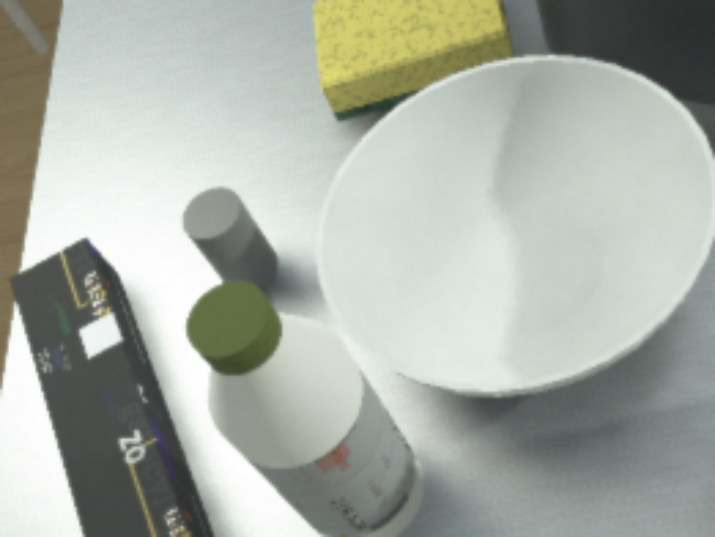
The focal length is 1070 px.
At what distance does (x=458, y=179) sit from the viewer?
1.790ft

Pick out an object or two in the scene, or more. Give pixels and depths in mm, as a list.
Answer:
- box (113, 431): 496 mm
- sponge (409, 34): 590 mm
- bottle (305, 417): 376 mm

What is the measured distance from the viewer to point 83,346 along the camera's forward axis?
0.530 metres

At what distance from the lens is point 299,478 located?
15.70 inches

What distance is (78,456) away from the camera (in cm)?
49.4

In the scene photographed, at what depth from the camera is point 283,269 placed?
1.856 ft

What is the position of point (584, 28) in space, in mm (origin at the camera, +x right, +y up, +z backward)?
(112, 116, -542)

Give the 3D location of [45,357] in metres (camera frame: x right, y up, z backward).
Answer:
(-0.155, -0.045, -0.534)

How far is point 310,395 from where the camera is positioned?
37.5cm

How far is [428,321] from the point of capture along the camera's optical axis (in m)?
0.509

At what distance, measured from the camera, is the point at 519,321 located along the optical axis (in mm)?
498
